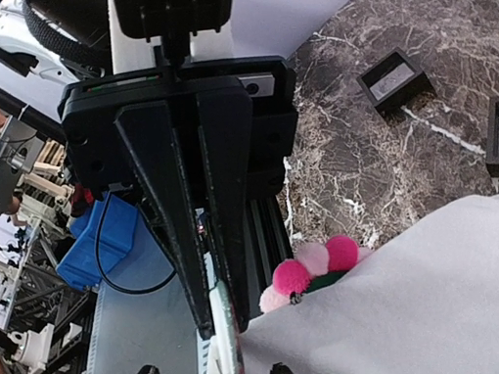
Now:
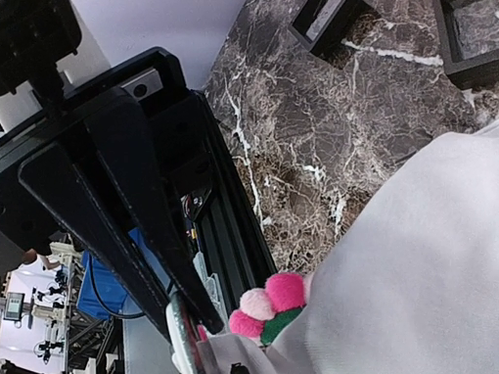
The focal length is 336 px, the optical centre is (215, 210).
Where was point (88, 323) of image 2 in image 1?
[37, 290]
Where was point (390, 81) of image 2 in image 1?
[437, 153]
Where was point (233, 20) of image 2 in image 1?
[293, 49]
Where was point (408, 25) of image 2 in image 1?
[462, 114]
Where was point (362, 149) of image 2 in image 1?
[401, 198]
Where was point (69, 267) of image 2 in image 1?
[35, 230]
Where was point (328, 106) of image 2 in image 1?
[377, 156]
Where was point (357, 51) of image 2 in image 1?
[414, 120]
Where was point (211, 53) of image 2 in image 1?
hidden
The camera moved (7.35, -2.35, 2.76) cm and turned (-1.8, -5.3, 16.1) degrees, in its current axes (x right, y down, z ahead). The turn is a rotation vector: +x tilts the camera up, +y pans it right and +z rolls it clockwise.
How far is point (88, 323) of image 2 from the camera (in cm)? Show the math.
In image 1: (37, 290)
Lens distortion: too large to triangulate
Depth ≈ 326.1 cm
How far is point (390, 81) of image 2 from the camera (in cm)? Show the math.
In image 1: (437, 153)
Lens distortion: too large to triangulate
Depth ≈ 20.4 cm
